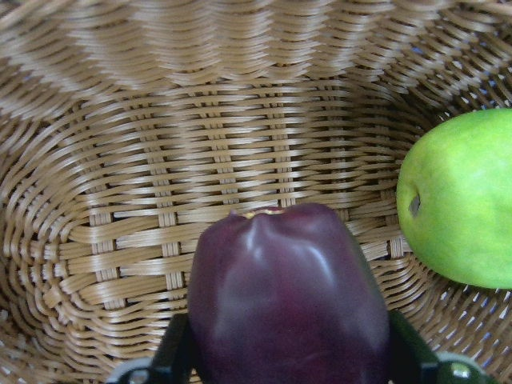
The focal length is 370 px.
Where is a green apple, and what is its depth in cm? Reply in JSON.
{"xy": [460, 200], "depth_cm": 15.5}
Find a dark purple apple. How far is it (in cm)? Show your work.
Position in the image: (287, 296)
Opposite edges: (188, 293), (380, 293)
Size in pixels = 380 - 188 = 192 px
Actual size: about 7.5 cm
Depth = focal length * actual size / size in pixels = 370 * 7.5 / 192 = 14.5 cm
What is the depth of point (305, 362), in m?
0.14
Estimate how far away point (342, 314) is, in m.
0.13
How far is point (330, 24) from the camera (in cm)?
16.3
